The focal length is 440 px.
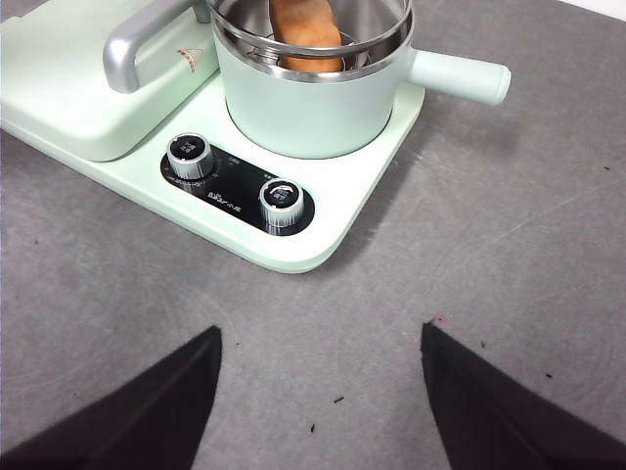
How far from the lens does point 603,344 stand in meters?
0.359

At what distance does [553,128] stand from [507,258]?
18.5 centimetres

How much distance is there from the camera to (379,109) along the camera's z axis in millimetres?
355

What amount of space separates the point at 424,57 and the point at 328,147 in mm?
103

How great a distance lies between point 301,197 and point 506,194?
22.2 cm

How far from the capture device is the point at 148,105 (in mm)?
356

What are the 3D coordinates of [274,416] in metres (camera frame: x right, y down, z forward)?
(-0.033, 0.131, 0.316)

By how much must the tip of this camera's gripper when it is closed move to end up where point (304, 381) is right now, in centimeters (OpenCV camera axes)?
(-1.3, 8.1, 20.7)

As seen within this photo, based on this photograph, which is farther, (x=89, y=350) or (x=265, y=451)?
(x=89, y=350)

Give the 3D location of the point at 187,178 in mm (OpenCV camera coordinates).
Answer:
(-105, -43, 346)

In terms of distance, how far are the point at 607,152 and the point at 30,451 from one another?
0.547 m

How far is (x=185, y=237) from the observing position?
38.8 cm

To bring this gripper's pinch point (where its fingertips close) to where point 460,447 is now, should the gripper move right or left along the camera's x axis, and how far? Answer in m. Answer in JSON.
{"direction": "right", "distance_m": 0.029}

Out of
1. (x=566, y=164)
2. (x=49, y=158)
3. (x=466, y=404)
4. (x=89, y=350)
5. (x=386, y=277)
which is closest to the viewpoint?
(x=466, y=404)

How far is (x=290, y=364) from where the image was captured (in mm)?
335

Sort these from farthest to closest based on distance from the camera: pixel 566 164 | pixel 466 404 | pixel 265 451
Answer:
pixel 566 164
pixel 265 451
pixel 466 404

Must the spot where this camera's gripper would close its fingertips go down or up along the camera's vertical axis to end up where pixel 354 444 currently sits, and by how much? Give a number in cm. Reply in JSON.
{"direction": "down", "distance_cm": 11.8}

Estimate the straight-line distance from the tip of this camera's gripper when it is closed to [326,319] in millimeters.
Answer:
237

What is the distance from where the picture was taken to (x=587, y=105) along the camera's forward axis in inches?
20.01

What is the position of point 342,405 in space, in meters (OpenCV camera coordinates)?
(0.016, 0.126, 0.323)

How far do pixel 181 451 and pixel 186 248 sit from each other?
11.83 inches

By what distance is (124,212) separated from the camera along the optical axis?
0.397m

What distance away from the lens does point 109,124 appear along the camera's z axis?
0.337m

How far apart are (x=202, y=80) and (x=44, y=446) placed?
382 millimetres

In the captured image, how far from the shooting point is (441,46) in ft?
1.806

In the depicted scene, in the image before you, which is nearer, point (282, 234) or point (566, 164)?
point (282, 234)

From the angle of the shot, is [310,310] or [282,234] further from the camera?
[310,310]
